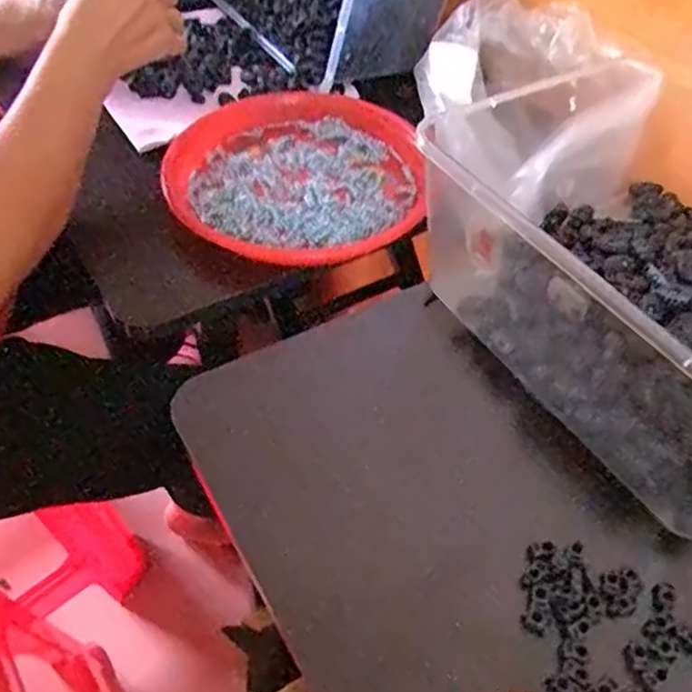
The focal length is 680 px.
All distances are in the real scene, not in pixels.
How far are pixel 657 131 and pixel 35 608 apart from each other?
0.999m

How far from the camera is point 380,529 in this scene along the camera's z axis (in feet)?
1.755

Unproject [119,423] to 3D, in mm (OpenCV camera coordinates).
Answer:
(-253, 86, 758)

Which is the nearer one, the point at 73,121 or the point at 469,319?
the point at 469,319

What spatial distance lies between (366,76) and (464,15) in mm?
125

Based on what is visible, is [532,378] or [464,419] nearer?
[532,378]

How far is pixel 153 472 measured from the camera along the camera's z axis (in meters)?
0.801

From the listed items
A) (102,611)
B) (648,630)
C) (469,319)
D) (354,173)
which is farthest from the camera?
(102,611)

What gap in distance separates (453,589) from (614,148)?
0.394m

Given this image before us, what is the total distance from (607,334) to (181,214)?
0.361 m

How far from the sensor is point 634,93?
0.560 meters

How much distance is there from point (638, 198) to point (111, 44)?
48.0 cm

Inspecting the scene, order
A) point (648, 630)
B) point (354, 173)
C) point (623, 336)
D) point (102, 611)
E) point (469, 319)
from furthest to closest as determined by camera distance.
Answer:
point (102, 611) > point (354, 173) > point (469, 319) > point (623, 336) > point (648, 630)

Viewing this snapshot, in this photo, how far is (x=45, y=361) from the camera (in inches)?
26.21

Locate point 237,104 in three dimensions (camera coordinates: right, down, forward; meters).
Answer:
(-0.111, -0.248, 0.697)

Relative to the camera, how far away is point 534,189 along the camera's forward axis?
22.07 inches

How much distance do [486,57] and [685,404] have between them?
448 millimetres

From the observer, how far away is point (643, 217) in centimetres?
59.5

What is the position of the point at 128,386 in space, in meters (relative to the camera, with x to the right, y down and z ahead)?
(-0.241, 0.044, 0.751)

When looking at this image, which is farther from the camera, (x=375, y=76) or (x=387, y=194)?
(x=375, y=76)

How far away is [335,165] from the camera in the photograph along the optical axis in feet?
2.132

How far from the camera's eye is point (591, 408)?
0.438 meters

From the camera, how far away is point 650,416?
419 mm
